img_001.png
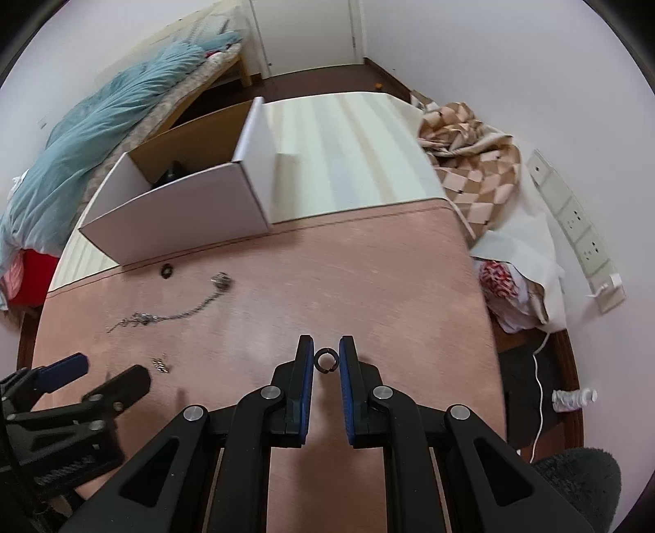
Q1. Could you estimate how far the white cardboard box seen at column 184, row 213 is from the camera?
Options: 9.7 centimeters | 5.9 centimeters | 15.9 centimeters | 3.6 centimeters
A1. 15.9 centimeters

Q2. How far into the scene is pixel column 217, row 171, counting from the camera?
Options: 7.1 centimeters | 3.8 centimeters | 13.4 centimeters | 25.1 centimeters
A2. 13.4 centimeters

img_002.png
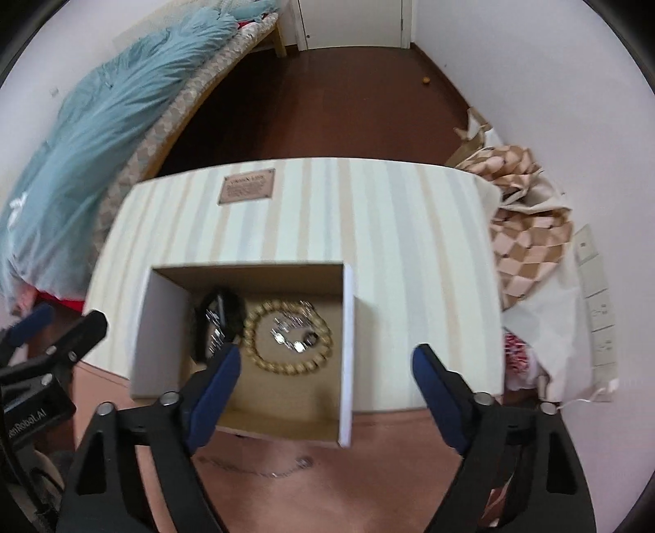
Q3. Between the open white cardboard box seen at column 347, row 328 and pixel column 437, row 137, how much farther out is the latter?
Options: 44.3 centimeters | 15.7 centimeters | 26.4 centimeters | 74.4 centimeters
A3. 74.4 centimeters

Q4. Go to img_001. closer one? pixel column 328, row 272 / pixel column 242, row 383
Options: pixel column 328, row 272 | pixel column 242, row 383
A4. pixel column 242, row 383

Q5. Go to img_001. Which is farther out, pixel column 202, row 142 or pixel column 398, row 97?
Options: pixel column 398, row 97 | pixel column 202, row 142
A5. pixel column 398, row 97

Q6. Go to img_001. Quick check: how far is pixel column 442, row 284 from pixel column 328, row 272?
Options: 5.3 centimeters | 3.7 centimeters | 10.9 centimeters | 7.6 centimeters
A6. 7.6 centimeters

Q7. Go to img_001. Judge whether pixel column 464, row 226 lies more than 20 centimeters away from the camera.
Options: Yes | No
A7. Yes

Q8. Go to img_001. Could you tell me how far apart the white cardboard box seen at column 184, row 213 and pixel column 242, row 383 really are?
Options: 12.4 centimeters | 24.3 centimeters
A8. 12.4 centimeters

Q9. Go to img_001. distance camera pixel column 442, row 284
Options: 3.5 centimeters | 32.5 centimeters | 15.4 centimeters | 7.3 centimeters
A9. 15.4 centimeters

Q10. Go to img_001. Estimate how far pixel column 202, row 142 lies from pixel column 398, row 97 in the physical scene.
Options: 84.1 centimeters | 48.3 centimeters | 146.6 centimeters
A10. 146.6 centimeters

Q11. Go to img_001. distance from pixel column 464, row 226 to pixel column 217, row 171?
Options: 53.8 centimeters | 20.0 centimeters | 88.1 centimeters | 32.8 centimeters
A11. 53.8 centimeters

